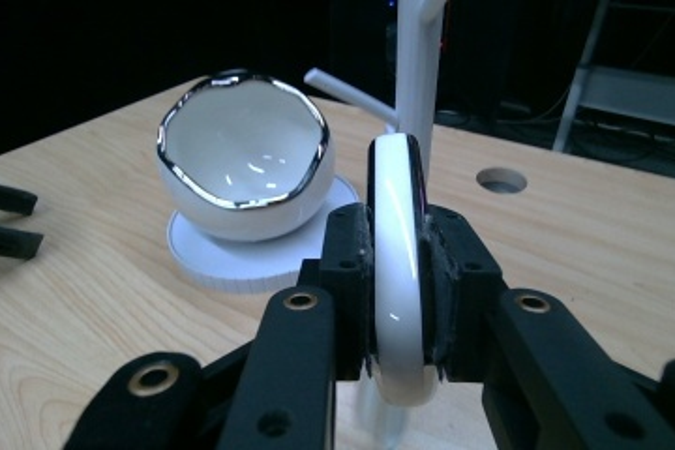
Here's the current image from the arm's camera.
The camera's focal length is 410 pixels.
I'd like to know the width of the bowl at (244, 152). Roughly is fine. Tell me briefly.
Close to 5 inches.

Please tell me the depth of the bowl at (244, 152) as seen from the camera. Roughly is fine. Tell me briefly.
Somewhere near 14 inches.

